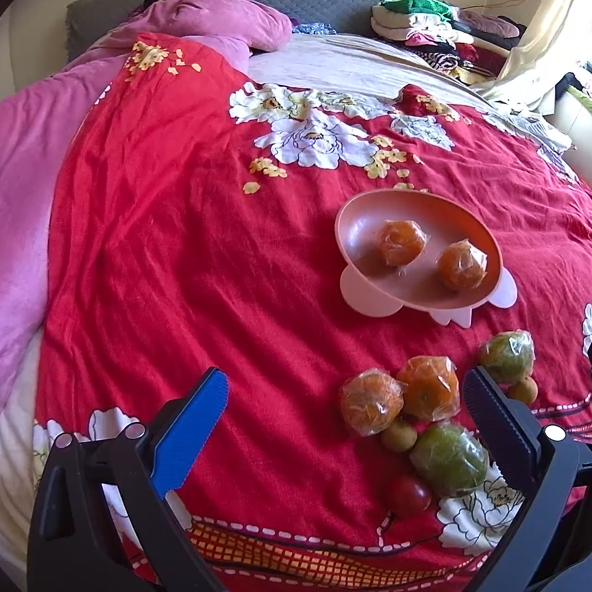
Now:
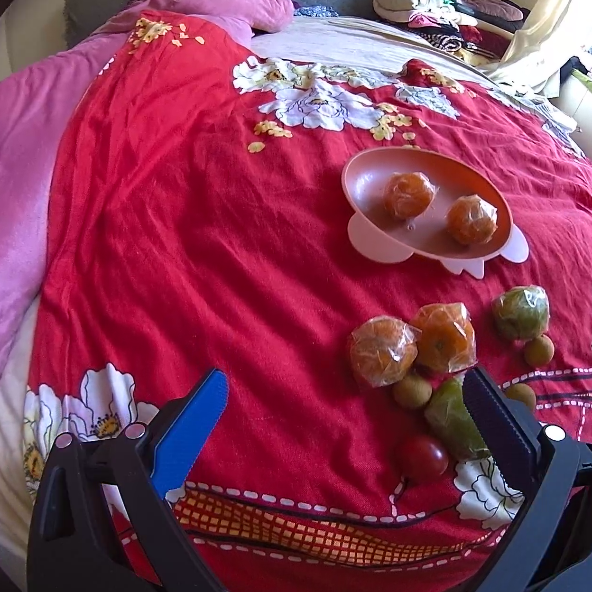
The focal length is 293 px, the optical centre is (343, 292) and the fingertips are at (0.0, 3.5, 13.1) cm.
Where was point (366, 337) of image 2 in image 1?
[355, 392]
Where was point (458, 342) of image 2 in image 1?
[442, 394]
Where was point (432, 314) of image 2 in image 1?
[418, 368]
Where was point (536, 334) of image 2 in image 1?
[520, 377]
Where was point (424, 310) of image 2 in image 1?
[411, 363]
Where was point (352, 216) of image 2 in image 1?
[344, 268]
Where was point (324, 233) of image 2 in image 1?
[317, 284]
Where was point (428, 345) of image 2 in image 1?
[414, 396]
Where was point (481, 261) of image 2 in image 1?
[468, 309]
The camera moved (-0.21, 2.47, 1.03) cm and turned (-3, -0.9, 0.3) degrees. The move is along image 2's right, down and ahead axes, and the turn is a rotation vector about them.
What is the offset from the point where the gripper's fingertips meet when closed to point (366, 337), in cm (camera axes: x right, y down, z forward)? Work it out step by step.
Same point in image 1: (355, 392)
Lens distortion: too large to triangulate
Depth by eye ≈ 15.2 cm
Right of the camera = (x − centre x) × depth ÷ focal length = (366 − 343) × 15.2 ÷ 293 = 1.2 cm
Down from the camera = (y − centre y) × depth ÷ focal length = (337 − 292) × 15.2 ÷ 293 = 2.3 cm
Offset = (right, down, depth) − fingertips = (1.2, 2.3, 15.2) − (0.0, 3.5, 13.1) = (1.2, -1.2, 2.1) cm
If I closed now, would that point be between the fingertips? no
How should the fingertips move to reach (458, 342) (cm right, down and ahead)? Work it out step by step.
Same point in image 1: (442, 394)
Lens distortion: too large to triangulate
Depth by eye ≈ 15.4 cm
Right of the camera ≈ 6.5 cm
Down from the camera ≈ 2.8 cm
Offset = (right, down, depth) − fingertips = (6.5, 2.8, 15.4) − (0.0, 3.5, 13.1) = (6.5, -0.7, 2.3) cm
If I closed now, would that point be between the fingertips? no
